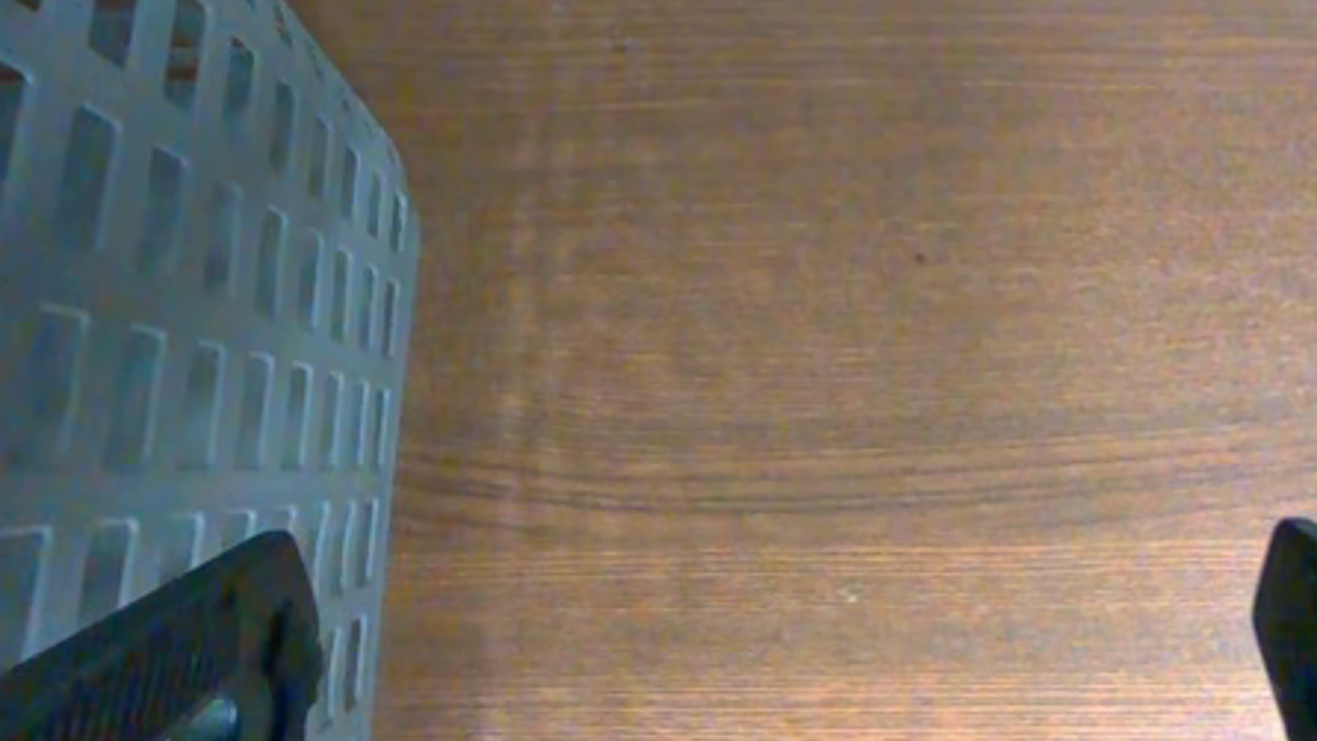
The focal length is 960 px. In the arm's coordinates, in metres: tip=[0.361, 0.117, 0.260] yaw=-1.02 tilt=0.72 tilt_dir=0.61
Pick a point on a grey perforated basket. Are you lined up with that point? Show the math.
Grey perforated basket: at (84, 299)
Going straight down, the gripper lands at: (822, 522)
Gap right in the image ~ -0.129 m
Gap up in the image ~ 0.040 m
Image right, in the arm's axes = (cos(yaw), sin(yaw)) = (cos(-1.02), sin(-1.02)) = (0.523, -0.852)
Image up, in the arm's axes = (-sin(yaw), cos(yaw)) = (0.852, 0.523)
Move = gap right * image right + gap up * image up = -0.129 * (0.523, -0.852) + 0.040 * (0.852, 0.523) = (-0.033, 0.131) m
Goal = tip + move = (0.361, 0.117) + (-0.033, 0.131) = (0.328, 0.248) m
Length of the move = sqrt((-0.033)**2 + 0.131**2) = 0.135 m
Lined up (within 0.02 m)? 0.135 >= 0.02, so no
